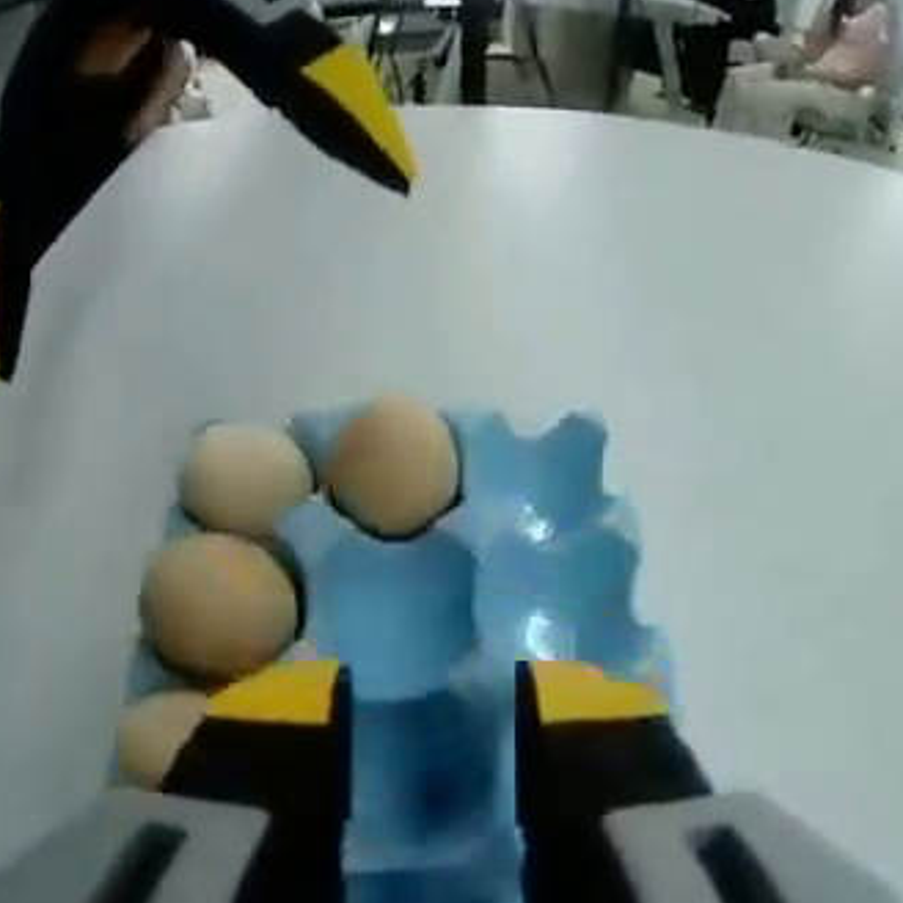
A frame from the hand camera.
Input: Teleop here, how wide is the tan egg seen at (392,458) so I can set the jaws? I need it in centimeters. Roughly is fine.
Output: 4
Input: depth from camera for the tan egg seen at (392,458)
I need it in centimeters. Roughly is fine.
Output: 17
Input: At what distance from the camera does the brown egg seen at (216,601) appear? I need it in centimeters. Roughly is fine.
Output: 13
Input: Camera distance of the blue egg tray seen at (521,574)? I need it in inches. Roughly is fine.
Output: 6
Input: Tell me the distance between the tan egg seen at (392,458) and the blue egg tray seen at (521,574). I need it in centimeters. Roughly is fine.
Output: 5
